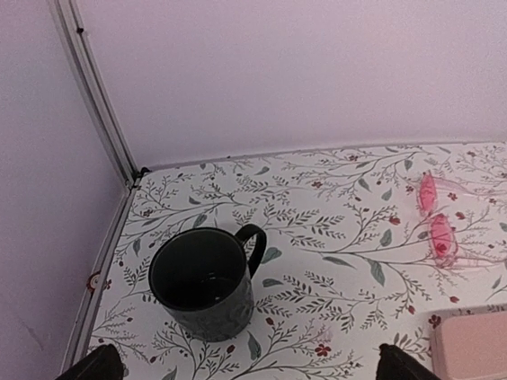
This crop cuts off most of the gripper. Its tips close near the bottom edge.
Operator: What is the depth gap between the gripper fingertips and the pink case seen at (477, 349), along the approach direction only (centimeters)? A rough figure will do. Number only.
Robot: 7
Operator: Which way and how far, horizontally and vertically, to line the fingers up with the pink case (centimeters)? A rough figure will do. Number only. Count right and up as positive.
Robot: (22, -12)
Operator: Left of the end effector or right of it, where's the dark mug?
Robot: left
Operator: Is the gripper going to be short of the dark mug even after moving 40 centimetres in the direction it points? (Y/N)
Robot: N.
